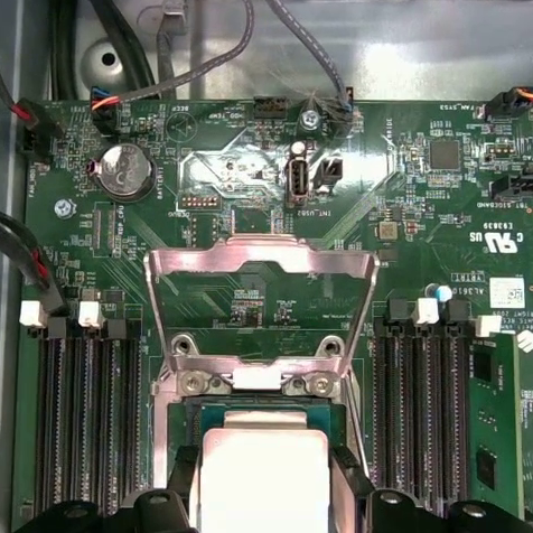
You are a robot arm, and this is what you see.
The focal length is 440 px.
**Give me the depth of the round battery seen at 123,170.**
About 16.5 centimetres

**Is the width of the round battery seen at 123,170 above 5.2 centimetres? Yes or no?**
No

